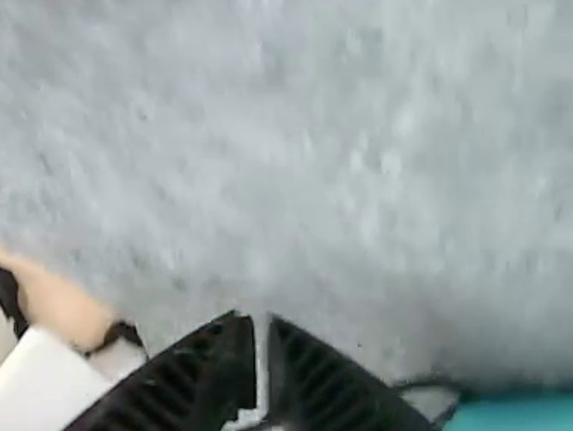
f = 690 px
<question>Find the distance between the point at (471, 83) and the point at (28, 278). I need it in centimetres. Digits only.</question>
<answer>16</answer>
<question>The point at (359, 26) vs the point at (29, 381), which is nearer the lens?</question>
<answer>point at (359, 26)</answer>
<question>which is nearer, the point at (471, 83) or the point at (555, 375)</question>
<answer>point at (471, 83)</answer>
